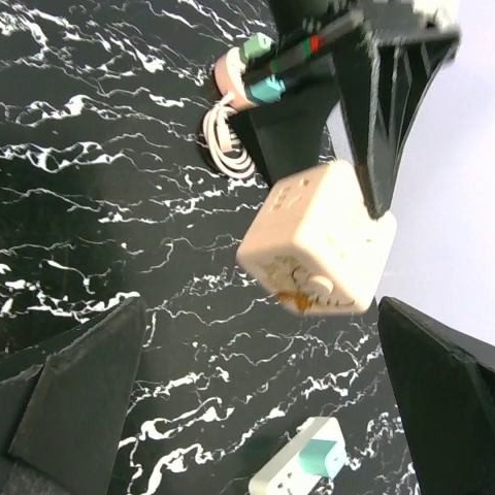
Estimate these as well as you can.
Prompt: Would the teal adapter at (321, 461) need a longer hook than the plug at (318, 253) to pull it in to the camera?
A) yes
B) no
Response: A

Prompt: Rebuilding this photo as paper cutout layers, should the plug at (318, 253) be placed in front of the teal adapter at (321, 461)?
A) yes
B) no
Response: A

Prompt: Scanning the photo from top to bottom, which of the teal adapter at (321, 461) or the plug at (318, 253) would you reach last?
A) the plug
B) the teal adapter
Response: B

